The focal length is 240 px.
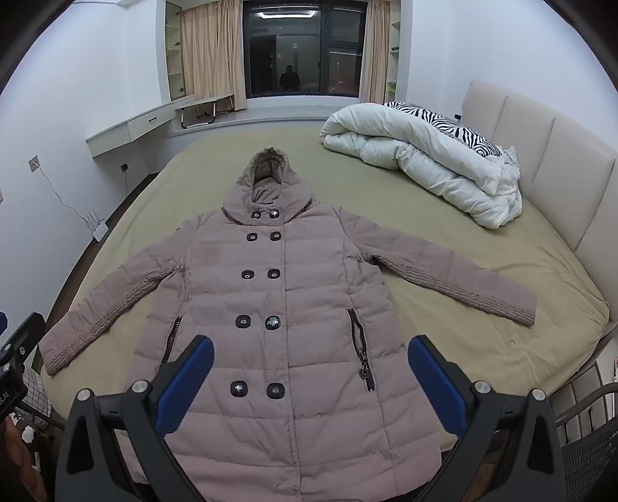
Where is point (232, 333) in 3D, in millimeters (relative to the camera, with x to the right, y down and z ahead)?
(-126, 108, 363)

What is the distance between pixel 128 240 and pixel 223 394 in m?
0.586

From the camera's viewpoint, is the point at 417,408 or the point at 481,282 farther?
the point at 481,282

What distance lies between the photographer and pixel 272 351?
0.343 m

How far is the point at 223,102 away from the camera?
231.7 centimetres

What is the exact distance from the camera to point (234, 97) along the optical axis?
7.590 ft

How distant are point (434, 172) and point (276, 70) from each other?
295.0 cm

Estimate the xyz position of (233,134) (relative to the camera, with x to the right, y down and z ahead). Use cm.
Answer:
(-49.1, -85.0, 129.8)

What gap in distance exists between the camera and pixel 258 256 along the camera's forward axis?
49.9cm

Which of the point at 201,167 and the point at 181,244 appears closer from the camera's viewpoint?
the point at 181,244

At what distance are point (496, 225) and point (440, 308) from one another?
467 millimetres

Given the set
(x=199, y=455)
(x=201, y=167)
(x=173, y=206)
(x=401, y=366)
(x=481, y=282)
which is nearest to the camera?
(x=199, y=455)

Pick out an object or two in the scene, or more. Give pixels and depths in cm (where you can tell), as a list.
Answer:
- zebra pillow [443,120]: 77.0 cm
- padded headboard [559,162]
- chair [586,444]
- rolled white duvet [424,155]: 76.8 cm
- bed [465,341]: 35.8 cm

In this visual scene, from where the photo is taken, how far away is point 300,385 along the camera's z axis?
30.7 centimetres

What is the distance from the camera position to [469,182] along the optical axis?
25.90 inches

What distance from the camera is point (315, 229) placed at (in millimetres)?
559

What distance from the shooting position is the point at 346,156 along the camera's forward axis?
1.020 metres

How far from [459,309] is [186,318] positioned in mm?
532
